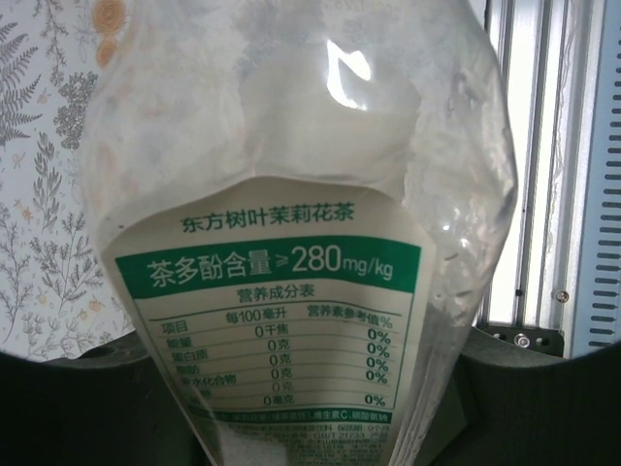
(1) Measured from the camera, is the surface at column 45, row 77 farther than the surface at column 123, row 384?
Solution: yes
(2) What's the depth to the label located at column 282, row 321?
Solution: about 6.7 cm
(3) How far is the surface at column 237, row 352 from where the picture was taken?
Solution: about 7.0 cm
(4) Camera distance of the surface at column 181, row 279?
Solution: about 6.3 cm
